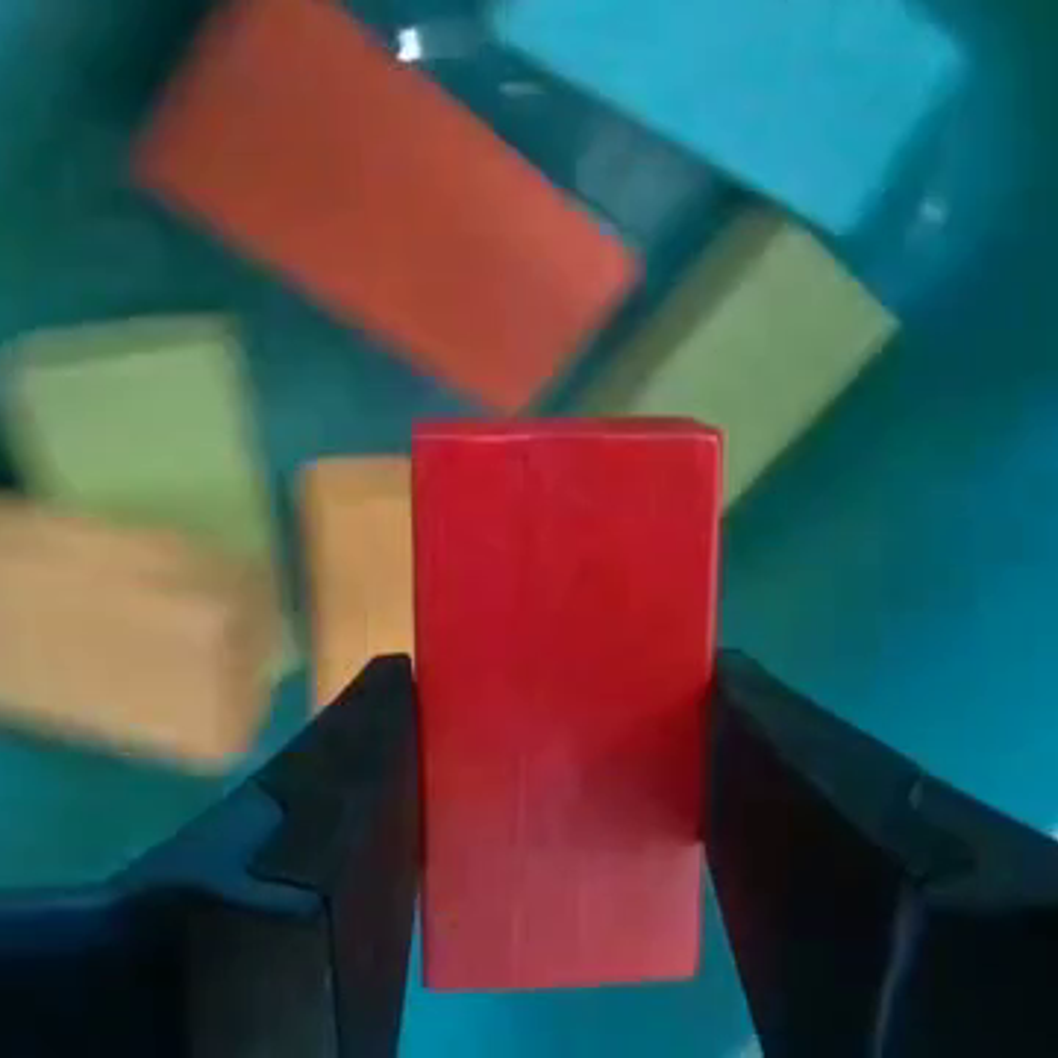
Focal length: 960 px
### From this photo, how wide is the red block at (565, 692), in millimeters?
Roughly 29 mm

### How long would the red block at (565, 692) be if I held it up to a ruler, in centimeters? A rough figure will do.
Roughly 6 cm

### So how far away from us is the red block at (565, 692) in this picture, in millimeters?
Roughly 93 mm

